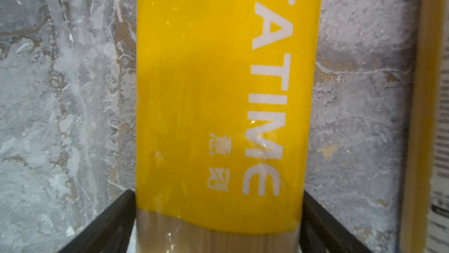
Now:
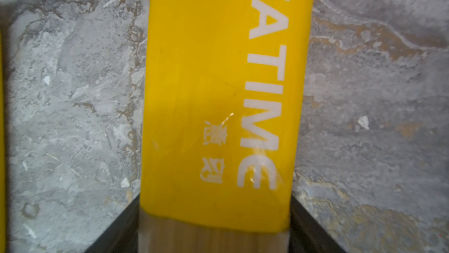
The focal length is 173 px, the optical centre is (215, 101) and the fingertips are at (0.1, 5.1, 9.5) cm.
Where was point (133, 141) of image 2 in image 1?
[72, 189]
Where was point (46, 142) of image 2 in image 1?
out of view
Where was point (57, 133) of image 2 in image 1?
out of view
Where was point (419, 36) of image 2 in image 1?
[333, 61]
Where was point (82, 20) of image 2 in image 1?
out of view
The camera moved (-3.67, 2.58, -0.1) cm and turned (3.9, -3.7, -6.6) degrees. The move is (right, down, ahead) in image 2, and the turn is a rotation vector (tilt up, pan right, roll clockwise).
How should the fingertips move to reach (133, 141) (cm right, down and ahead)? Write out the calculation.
In image 1: (72, 189)
Lens distortion: small
Without the rotation = (72, 189) rotated by (-3.9, 3.7, 6.6) degrees = (76, 183)
Shift in x = 76 - 133 = -57 px
Pixels from centre = 76 - 215 = -139 px
Depth = (focal length * move right - pixels from centre * move ahead) / shift = (173 * (-3.67) - (-139) * (-0.1)) / (-57) = (-634.91 - 13.9) / (-57) = -648.81 / (-57) = 11.4 cm
Right of the camera ~ -5.3 cm
Down from the camera ~ 2.4 cm
From the fingertips = (right, down, depth) - fingertips = (-5.3, 2.4, 11.4) - (0.1, 5.1, 9.5) = (-5.4, -2.7, 1.9) cm
Would closing now pinch that exact spot? no
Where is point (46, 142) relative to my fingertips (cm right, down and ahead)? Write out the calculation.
In image 1: out of view, so can't triangulate
Estimated depth ~ 12.2 cm
Right of the camera ~ -11.9 cm
Down from the camera ~ 2.7 cm
From the fingertips = (right, down, depth) - fingertips = (-11.9, 2.7, 12.2) - (0.1, 5.1, 9.5) = (-12.0, -2.4, 2.7) cm
Would closing now pinch that exact spot? no
